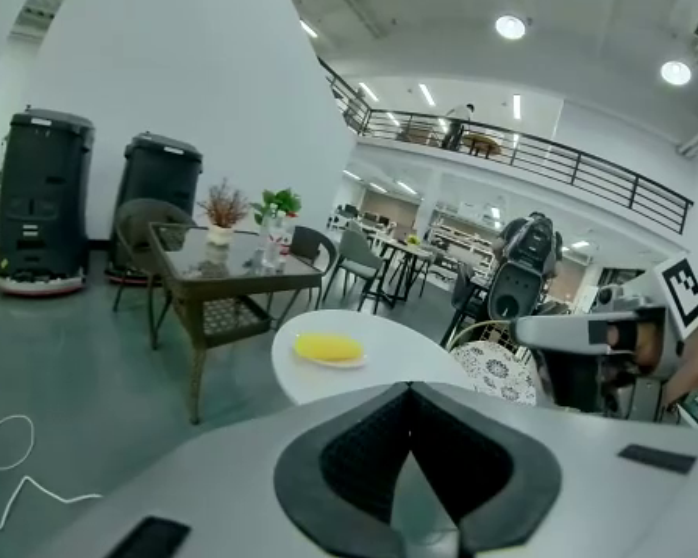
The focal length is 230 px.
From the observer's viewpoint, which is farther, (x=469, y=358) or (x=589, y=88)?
(x=589, y=88)

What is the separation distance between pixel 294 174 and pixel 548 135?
5155mm

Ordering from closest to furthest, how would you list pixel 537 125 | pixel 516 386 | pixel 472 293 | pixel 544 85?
pixel 516 386 → pixel 472 293 → pixel 544 85 → pixel 537 125

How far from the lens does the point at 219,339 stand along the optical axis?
986 mm

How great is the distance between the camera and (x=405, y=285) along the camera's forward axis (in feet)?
11.09

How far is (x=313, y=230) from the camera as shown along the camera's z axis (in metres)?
2.19

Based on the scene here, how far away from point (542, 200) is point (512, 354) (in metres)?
3.97

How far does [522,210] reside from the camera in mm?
3737

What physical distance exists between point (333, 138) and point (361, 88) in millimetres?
3435

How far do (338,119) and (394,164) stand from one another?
2143 millimetres

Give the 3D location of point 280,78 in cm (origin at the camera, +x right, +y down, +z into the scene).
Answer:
(-90.8, -226.1, 225.8)

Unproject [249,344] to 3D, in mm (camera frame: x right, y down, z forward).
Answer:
(-657, 422, 1522)

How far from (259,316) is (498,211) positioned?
4761 mm

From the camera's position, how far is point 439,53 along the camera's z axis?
3457 mm

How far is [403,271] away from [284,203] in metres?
1.97

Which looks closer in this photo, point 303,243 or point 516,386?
point 516,386

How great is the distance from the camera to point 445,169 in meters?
4.20

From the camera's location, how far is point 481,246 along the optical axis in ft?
14.01

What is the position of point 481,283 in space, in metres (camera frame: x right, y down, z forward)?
(1.172, 0.050, 1.880)

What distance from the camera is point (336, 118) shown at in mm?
3201

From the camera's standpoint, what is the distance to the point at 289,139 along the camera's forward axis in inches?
108.65

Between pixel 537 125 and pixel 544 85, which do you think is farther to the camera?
pixel 537 125

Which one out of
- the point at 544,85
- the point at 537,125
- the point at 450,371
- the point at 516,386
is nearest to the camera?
the point at 450,371
